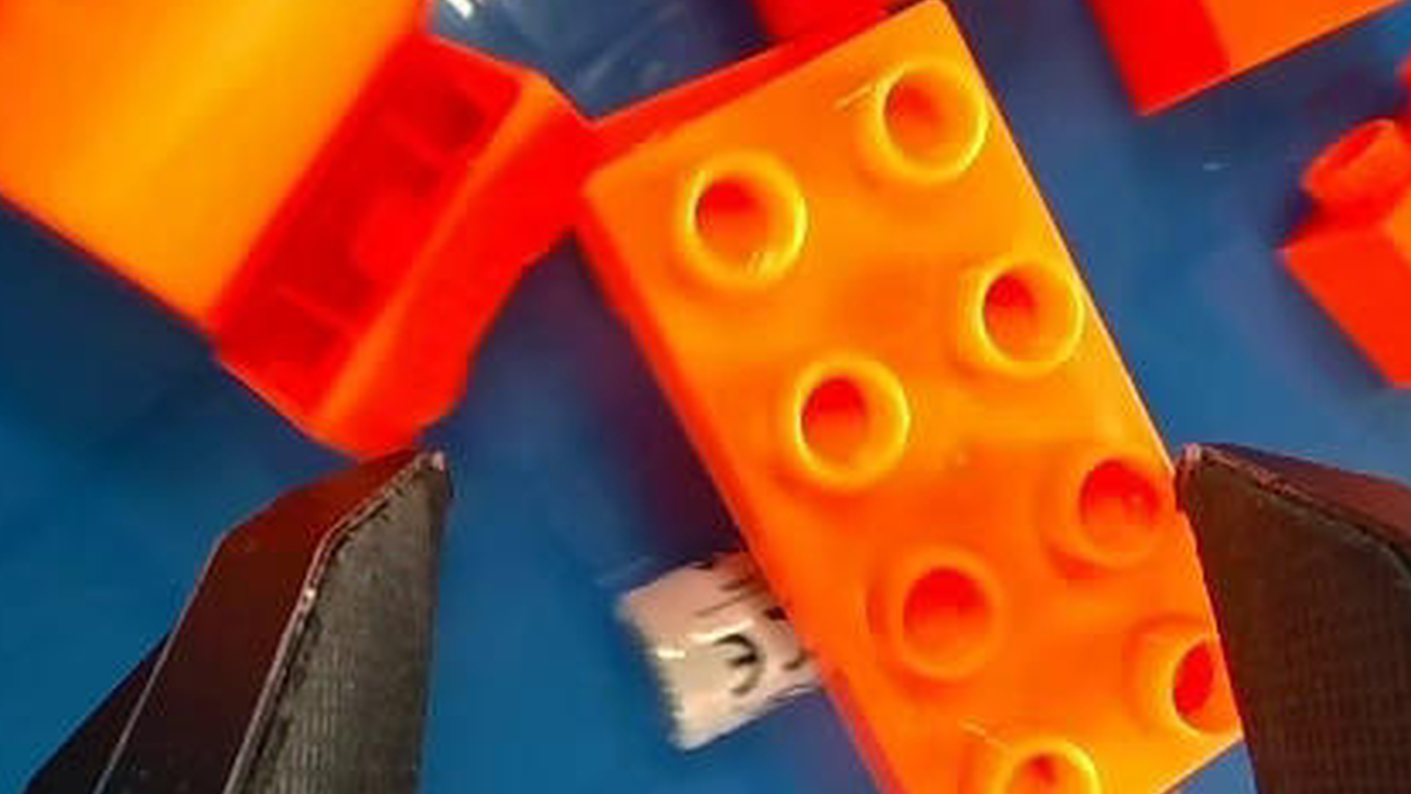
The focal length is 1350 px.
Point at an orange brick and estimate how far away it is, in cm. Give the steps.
Pixel: (829, 260)
Opposite edges: (758, 558), (1124, 367)
Apparent size = sqrt((1124 - 758)^2 + (558 - 367)^2) = 413 px
Real size ≈ 3.4 cm
Distance from the camera = focal length * real size / apparent size = 1350 * 3.4 / 413 = 11.1 cm
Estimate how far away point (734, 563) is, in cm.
11.6
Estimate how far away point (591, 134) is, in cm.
10.9
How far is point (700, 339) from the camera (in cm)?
10.3
